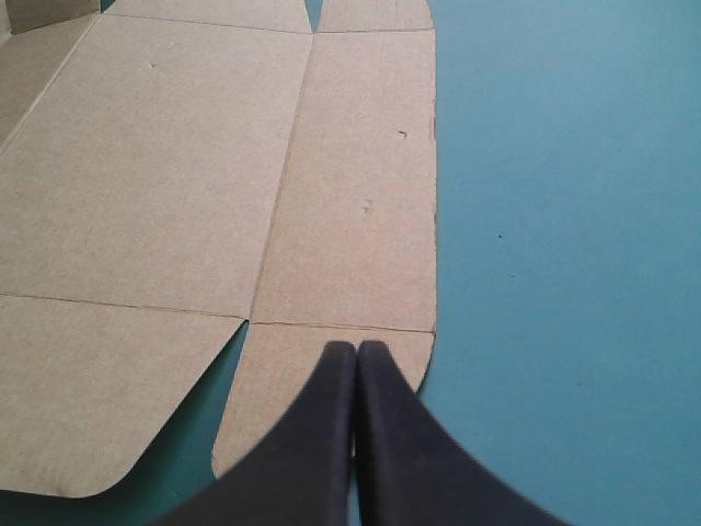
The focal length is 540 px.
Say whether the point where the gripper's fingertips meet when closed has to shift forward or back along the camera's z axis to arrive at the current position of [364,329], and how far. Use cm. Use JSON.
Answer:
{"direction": "forward", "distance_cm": 15.2}

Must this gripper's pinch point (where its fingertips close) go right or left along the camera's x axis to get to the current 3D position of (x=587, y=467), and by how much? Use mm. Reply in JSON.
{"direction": "right", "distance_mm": 98}

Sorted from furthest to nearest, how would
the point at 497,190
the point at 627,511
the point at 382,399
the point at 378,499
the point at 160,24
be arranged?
the point at 160,24
the point at 497,190
the point at 627,511
the point at 382,399
the point at 378,499

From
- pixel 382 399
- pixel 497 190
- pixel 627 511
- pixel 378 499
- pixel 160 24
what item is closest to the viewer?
pixel 378 499

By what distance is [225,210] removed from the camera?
12.82 inches

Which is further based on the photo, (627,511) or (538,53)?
(538,53)

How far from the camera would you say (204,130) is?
373mm

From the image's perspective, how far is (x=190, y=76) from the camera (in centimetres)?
41.5

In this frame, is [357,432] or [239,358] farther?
[239,358]

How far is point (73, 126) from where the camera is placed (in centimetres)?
38.1

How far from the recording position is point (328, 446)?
77 millimetres

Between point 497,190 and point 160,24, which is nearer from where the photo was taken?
point 497,190

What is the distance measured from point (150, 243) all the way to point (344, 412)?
251mm

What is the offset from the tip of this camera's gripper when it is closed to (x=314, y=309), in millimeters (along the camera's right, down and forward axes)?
(-19, 5, 159)

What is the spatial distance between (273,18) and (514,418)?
0.38 meters

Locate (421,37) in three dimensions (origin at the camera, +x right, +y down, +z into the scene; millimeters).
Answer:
(57, -160, 434)

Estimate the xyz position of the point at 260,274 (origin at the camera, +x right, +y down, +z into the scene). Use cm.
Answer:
(-4.9, 2.0, 29.7)

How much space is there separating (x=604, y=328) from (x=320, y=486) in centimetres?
23.8

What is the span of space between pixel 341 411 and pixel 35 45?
0.48m

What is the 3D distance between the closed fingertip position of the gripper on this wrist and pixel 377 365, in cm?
2.0

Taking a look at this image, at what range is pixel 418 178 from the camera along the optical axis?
33.8 centimetres

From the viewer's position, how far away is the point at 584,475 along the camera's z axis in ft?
0.74

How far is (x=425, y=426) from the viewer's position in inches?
3.31

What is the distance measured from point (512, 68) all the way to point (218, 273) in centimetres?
26.2

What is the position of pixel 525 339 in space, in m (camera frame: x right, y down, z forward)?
(0.086, 0.050, 0.266)

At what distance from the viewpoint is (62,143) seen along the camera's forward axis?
14.59 inches

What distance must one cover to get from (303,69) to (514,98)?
15.8 cm
